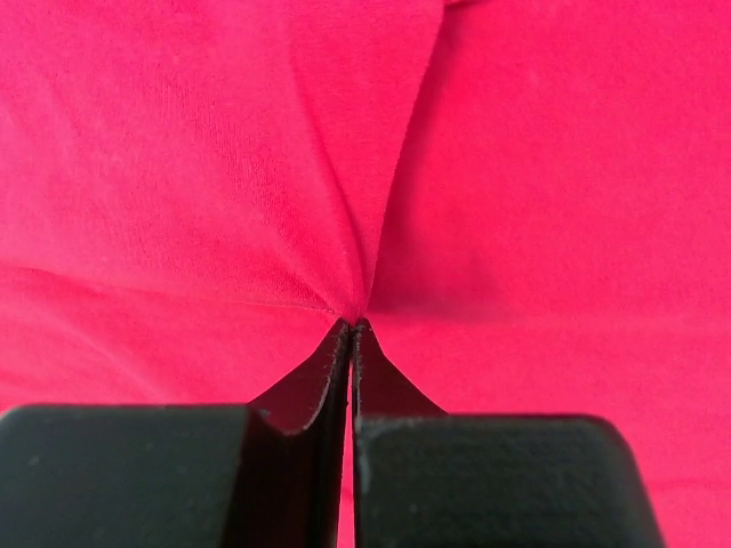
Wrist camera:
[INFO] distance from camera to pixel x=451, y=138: 5.6 inches.
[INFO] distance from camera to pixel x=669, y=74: 4.8 inches.
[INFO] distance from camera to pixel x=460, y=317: 6.6 inches.
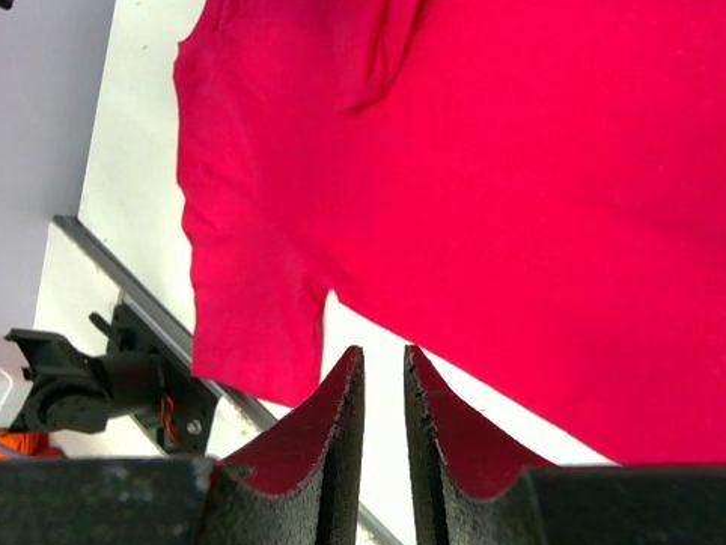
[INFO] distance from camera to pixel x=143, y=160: 25.0 inches.
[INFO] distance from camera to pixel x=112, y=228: 27.2 inches.
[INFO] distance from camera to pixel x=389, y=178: 16.2 inches.
